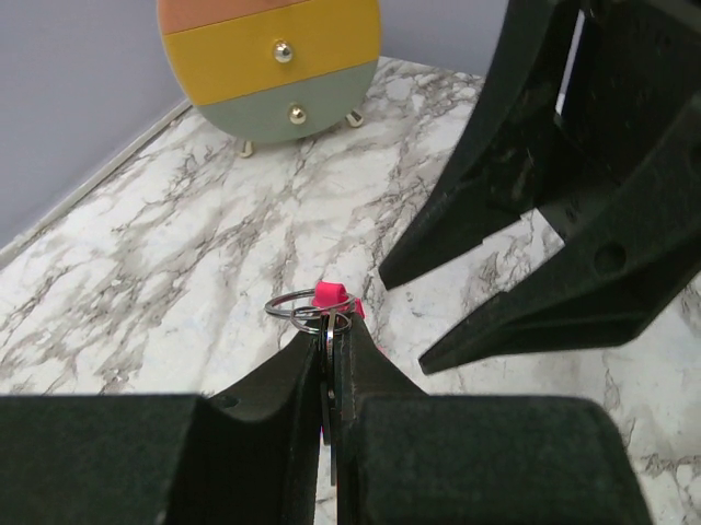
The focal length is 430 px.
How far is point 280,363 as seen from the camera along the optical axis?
9.5 centimetres

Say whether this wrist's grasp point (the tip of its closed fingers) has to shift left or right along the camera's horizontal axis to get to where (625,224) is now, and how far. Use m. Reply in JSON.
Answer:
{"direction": "right", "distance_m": 0.077}

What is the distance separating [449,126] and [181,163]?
1.187 ft

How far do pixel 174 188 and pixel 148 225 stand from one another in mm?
64

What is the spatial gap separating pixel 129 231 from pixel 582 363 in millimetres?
504

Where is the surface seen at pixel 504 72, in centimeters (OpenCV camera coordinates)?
(4.9, -6.4, 13.8)

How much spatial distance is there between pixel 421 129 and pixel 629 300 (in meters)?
0.464

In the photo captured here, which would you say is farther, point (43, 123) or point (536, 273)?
point (43, 123)

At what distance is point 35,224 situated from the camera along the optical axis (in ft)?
1.770

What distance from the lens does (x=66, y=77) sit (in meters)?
0.525

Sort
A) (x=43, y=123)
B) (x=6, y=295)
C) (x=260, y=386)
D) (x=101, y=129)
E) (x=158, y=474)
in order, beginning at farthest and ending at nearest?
1. (x=101, y=129)
2. (x=43, y=123)
3. (x=6, y=295)
4. (x=260, y=386)
5. (x=158, y=474)

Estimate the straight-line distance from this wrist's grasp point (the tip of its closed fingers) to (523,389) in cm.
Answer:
26.9

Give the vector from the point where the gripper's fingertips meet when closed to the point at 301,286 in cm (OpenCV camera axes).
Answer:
(-4.7, 0.0, 29.2)

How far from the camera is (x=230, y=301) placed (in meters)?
0.439

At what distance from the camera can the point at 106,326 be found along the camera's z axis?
1.433 feet

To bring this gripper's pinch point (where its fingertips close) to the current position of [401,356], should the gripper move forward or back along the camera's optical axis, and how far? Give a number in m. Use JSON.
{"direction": "forward", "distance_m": 0.237}

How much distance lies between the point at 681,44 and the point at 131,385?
0.440m

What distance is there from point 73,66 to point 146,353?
0.383 metres

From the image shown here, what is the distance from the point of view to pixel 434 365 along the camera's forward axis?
0.161 metres

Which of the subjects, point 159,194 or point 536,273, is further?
point 159,194

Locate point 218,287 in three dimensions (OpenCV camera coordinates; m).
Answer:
(-0.143, 0.020, 0.451)

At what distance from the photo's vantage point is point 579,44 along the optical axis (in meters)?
0.129

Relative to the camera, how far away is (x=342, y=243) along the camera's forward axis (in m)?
0.468

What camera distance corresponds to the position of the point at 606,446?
0.032 metres

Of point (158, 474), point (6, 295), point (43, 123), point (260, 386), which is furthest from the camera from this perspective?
point (43, 123)

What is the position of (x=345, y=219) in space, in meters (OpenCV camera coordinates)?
(-0.010, -0.056, 0.488)
